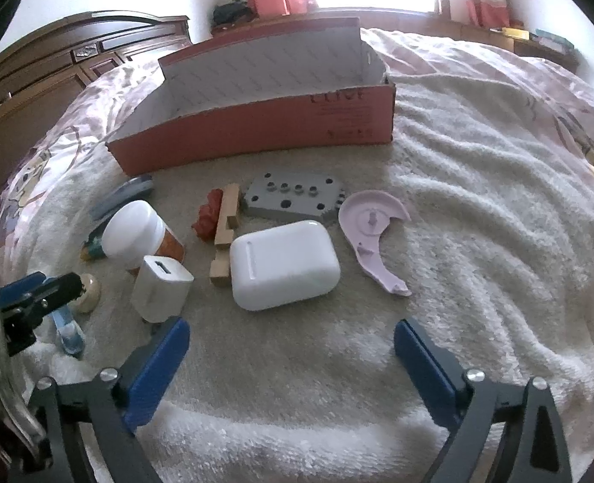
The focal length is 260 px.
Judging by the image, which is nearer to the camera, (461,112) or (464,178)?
(464,178)

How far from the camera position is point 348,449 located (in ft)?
0.256

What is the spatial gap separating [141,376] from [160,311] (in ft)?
0.205

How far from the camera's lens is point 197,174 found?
0.211m

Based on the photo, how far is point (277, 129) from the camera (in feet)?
0.635

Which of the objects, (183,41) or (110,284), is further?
(183,41)

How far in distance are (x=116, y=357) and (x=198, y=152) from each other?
180 mm

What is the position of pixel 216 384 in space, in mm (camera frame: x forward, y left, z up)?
(109, 39, -69)

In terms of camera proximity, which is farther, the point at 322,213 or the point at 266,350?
the point at 322,213

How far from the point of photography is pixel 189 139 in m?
0.202

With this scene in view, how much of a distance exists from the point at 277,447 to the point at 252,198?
147 millimetres

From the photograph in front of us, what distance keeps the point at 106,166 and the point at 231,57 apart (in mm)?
219

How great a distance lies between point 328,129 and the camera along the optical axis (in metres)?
0.191

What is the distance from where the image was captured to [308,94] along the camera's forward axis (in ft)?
0.552

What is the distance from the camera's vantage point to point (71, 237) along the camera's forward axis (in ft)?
0.662

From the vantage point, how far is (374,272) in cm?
13.2

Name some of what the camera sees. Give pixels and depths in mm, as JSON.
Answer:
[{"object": "white earbud case", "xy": [283, 269], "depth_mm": 124}, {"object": "wooden stick", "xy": [226, 231], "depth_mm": 153}, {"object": "white charger", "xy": [162, 282], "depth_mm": 117}, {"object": "grey metal block", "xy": [292, 199], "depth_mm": 167}, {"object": "white-capped bottle", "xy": [134, 231], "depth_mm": 123}, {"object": "open red box", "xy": [257, 124], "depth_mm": 190}]

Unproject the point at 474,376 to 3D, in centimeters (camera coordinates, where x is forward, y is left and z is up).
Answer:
(6.2, -5.8, -4.3)
